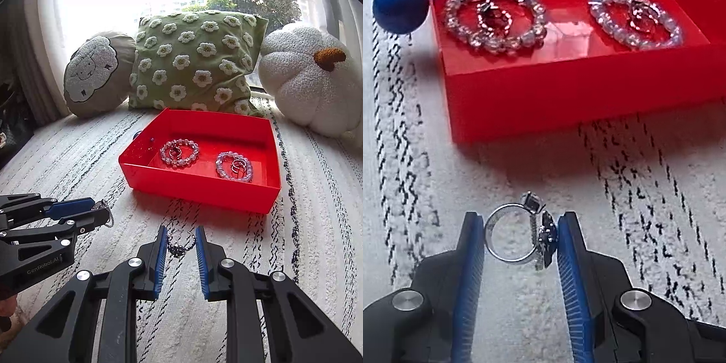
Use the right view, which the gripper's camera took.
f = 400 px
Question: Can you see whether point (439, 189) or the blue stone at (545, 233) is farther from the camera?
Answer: It's point (439, 189).

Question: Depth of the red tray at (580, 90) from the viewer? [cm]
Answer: It's roughly 18.4 cm from the lens.

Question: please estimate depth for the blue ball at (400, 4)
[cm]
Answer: Depth: 19.4 cm.

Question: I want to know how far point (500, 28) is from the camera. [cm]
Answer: About 24.3 cm.

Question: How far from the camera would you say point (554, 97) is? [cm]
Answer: Roughly 18.3 cm.

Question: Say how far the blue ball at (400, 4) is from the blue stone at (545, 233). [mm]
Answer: Around 155 mm.

